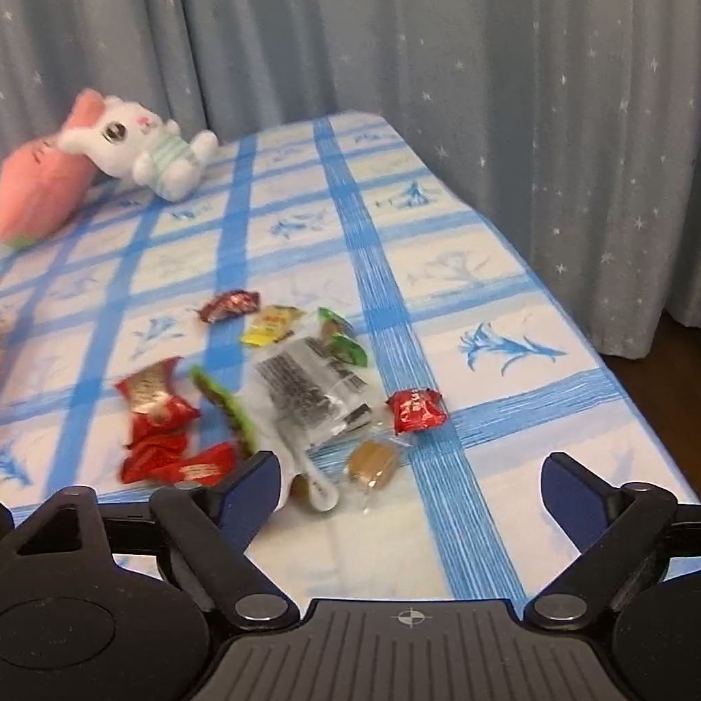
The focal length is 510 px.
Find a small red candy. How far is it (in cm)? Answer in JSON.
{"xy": [417, 409], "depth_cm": 25.9}
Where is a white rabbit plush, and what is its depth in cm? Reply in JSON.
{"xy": [129, 138], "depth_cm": 50.4}
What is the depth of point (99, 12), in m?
0.549
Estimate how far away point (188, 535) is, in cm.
7.2
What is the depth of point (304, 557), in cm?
21.9
